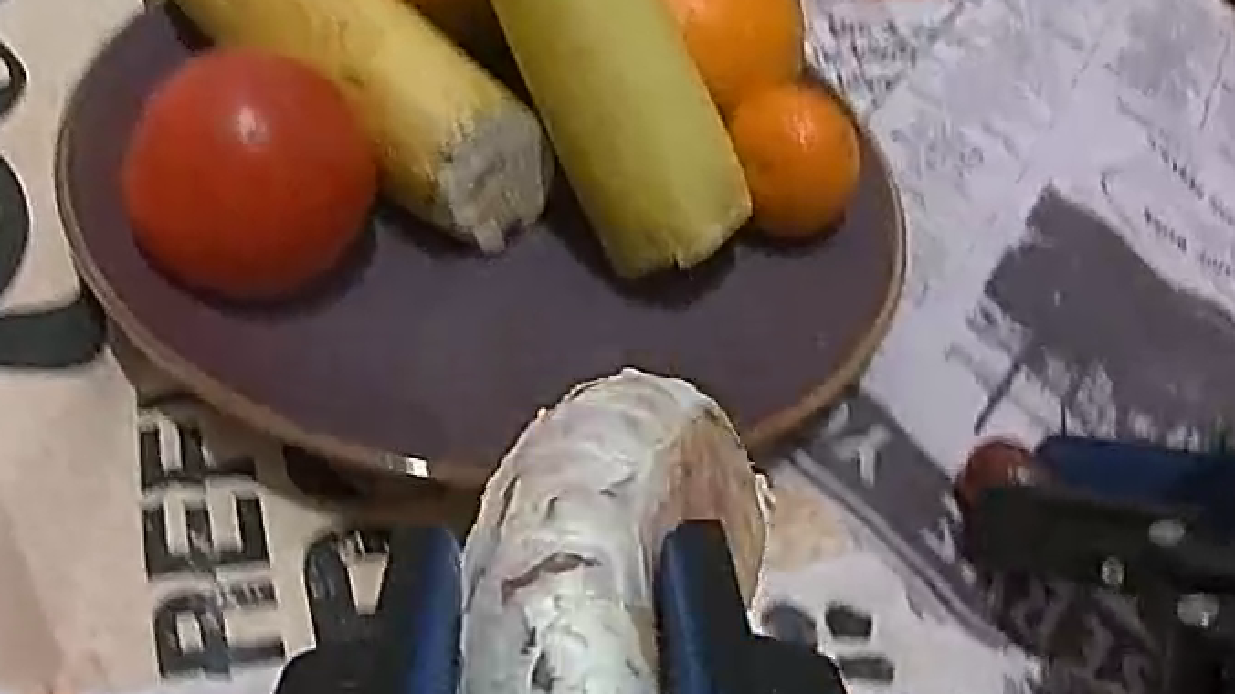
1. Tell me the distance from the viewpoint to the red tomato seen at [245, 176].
The distance from the camera to the red tomato seen at [245, 176] is 20.4 centimeters.
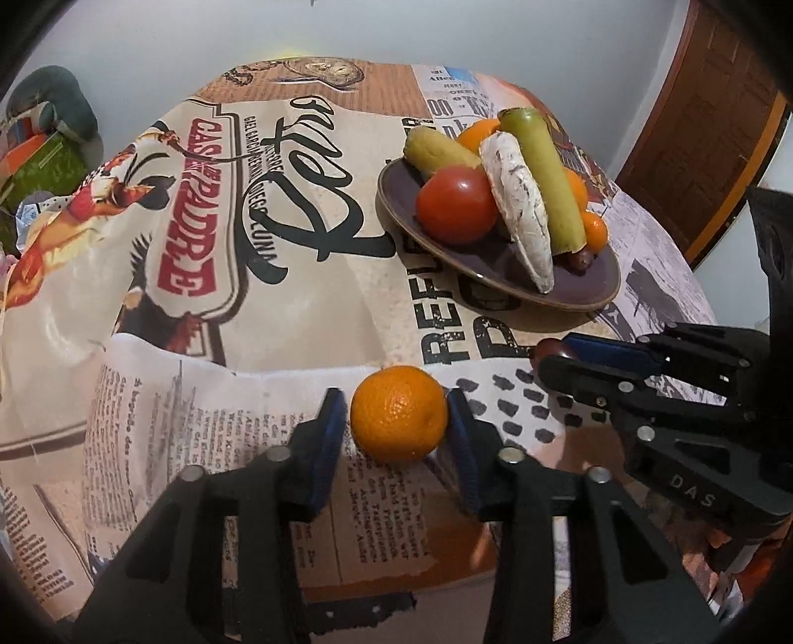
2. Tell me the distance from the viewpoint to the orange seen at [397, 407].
The distance from the camera to the orange seen at [397, 407] is 9.7 centimeters.
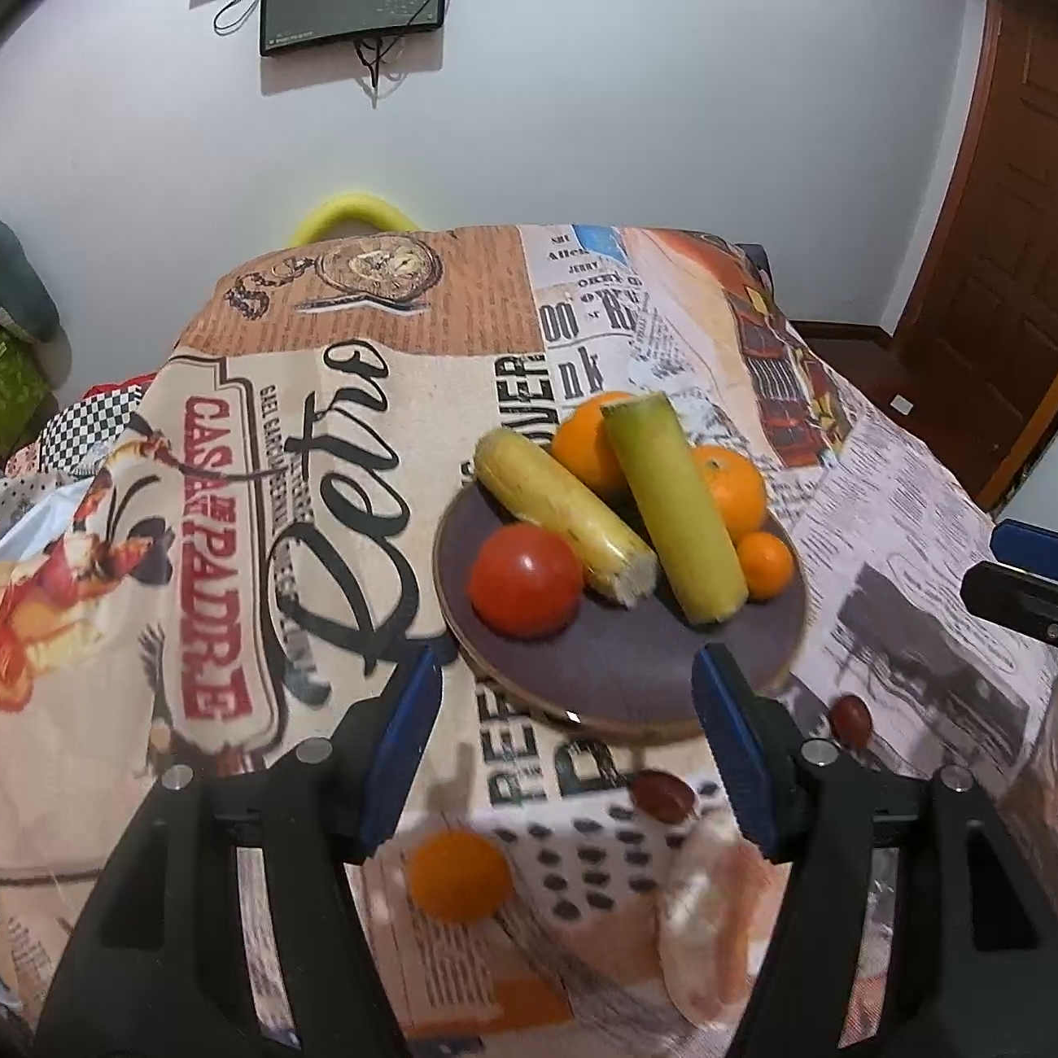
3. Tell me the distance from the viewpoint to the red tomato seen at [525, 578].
The distance from the camera to the red tomato seen at [525, 578] is 20.4 centimeters.
